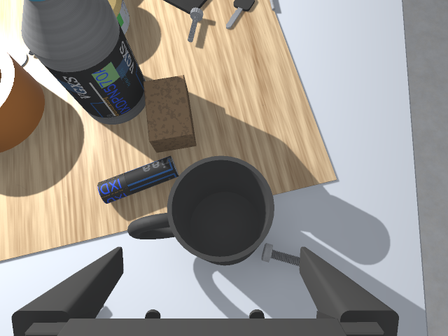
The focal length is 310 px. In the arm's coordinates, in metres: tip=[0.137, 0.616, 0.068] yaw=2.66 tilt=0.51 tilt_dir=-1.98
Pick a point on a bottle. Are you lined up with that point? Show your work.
Bottle: pixel (86, 55)
Where the gripper would land: (214, 261)
Gap right in the picture ≈ -0.093 m
Gap up in the picture ≈ 0.142 m
Picture right, in the arm's axes = (cos(yaw), sin(yaw)) = (cos(2.66), sin(2.66)) = (-0.886, 0.463)
Picture up, in the arm's axes = (-sin(yaw), cos(yaw)) = (-0.463, -0.886)
Move = gap right * picture right + gap up * picture up = -0.093 * (-0.886, 0.463) + 0.142 * (-0.463, -0.886) = (0.017, -0.169) m
Goal = tip + move = (0.137, 0.616) + (0.017, -0.169) = (0.154, 0.447) m
Distance to move = sqrt(0.017^2 + (-0.169)^2) = 0.170 m
Lined up (within 0.02 m)? 0.170 >= 0.02, so no
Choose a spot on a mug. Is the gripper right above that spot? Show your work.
Mug: pixel (214, 211)
Where the gripper would land: (214, 261)
Gap right in the picture ≈ -0.006 m
Gap up in the picture ≈ 0.046 m
Picture right, in the arm's axes = (cos(yaw), sin(yaw)) = (cos(2.66), sin(2.66)) = (-0.886, 0.463)
Picture up, in the arm's axes = (-sin(yaw), cos(yaw)) = (-0.463, -0.886)
Move = gap right * picture right + gap up * picture up = -0.006 * (-0.886, 0.463) + 0.046 * (-0.463, -0.886) = (-0.016, -0.044) m
Goal = tip + move = (0.137, 0.616) + (-0.016, -0.044) = (0.121, 0.572) m
Distance to move = sqrt((-0.016)^2 + (-0.044)^2) = 0.047 m
Lined up (within 0.02 m)? 0.047 >= 0.02, so no
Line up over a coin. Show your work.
Coin: pixel (19, 57)
Where the gripper would land: (214, 261)
Gap right in the picture ≈ -0.225 m
Gap up in the picture ≈ 0.221 m
Picture right, in the arm's axes = (cos(yaw), sin(yaw)) = (cos(2.66), sin(2.66)) = (-0.886, 0.463)
Picture up, in the arm's axes = (-sin(yaw), cos(yaw)) = (-0.463, -0.886)
Move = gap right * picture right + gap up * picture up = -0.225 * (-0.886, 0.463) + 0.221 * (-0.463, -0.886) = (0.097, -0.300) m
Goal = tip + move = (0.137, 0.616) + (0.097, -0.300) = (0.234, 0.316) m
Distance to move = sqrt(0.097^2 + (-0.300)^2) = 0.315 m
Lined up already (within 0.02 m)? 0.315 >= 0.02, so no
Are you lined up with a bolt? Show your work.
Bolt: pixel (278, 255)
Where the gripper would land: (214, 261)
Gap right in the picture ≈ 0.049 m
Gap up in the picture ≈ 0.008 m
Picture right, in the arm's axes = (cos(yaw), sin(yaw)) = (cos(2.66), sin(2.66)) = (-0.886, 0.463)
Picture up, in the arm's axes = (-sin(yaw), cos(yaw)) = (-0.463, -0.886)
Move = gap right * picture right + gap up * picture up = 0.049 * (-0.886, 0.463) + 0.008 * (-0.463, -0.886) = (-0.047, 0.016) m
Goal = tip + move = (0.137, 0.616) + (-0.047, 0.016) = (0.090, 0.632) m
Distance to move = sqrt((-0.047)^2 + 0.016^2) = 0.050 m
Lined up (within 0.02 m)? 0.050 >= 0.02, so no
